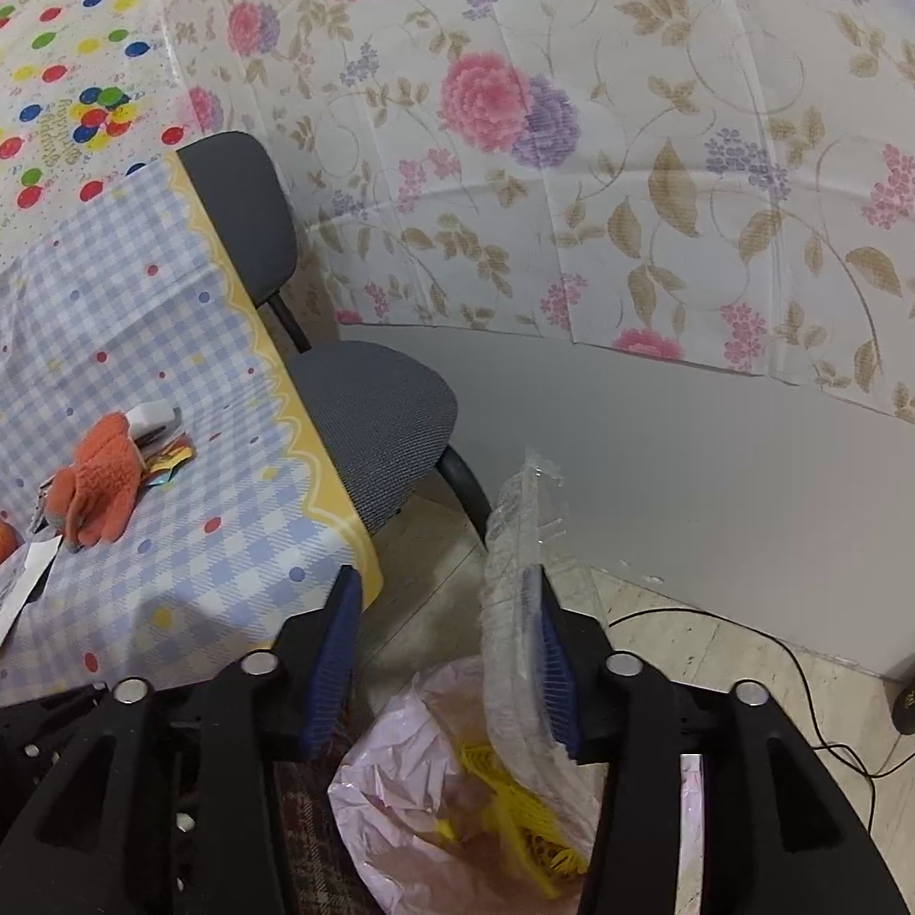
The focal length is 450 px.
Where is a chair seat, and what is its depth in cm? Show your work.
Location: (383, 412)
Edge pixels: (326, 449), (450, 388)
Span in pixels = √((450 - 326)² + (449 - 388)²) = 138 px
Actual span ≈ 10.2 cm
Distance = focal length · actual span / span in pixels = 450 · 10.2 / 138 = 33.3 cm
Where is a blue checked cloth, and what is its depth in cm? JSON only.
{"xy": [113, 314], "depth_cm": 43.0}
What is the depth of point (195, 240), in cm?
44.9
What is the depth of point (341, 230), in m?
0.582
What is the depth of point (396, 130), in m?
0.403
